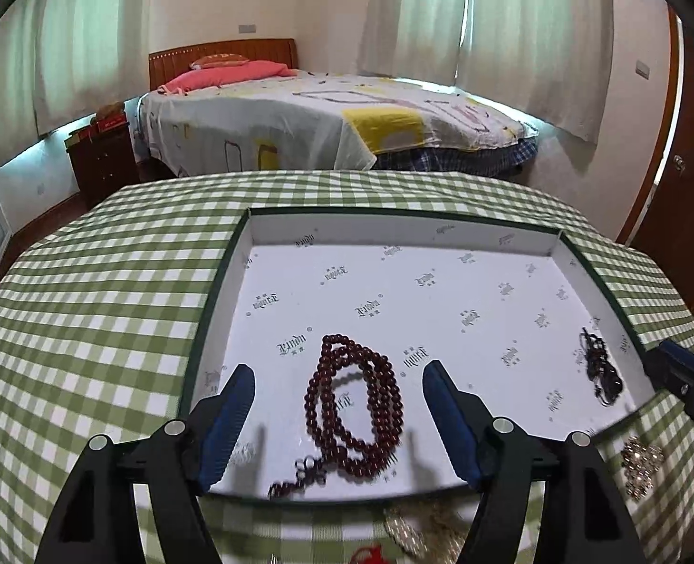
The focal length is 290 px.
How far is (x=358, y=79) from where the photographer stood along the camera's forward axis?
139.8 centimetres

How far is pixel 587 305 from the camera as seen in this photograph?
220 millimetres

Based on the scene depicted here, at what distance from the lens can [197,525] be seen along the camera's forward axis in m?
0.038

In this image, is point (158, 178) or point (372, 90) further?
point (158, 178)

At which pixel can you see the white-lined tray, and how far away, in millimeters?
(402, 228), 255 millimeters

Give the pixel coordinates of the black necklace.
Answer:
(600, 368)

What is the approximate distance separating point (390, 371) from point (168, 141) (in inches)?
58.66

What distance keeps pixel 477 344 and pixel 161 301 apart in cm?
23.9

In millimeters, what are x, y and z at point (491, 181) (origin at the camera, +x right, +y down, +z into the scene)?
(262, -184, 463)

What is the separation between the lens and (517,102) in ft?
3.798

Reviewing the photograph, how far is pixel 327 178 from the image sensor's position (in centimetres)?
38.7

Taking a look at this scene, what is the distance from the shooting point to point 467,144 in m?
0.744

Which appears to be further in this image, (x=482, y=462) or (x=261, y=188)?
(x=261, y=188)

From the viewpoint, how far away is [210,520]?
0.309 ft

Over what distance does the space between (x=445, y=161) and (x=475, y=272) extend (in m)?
0.565

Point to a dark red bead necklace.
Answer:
[355, 404]

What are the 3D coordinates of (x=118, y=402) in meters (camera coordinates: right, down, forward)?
(-0.145, 0.075, 0.131)

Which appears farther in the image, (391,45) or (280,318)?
(391,45)

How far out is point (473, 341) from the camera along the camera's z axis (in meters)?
0.189

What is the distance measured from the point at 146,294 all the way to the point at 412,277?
222 millimetres
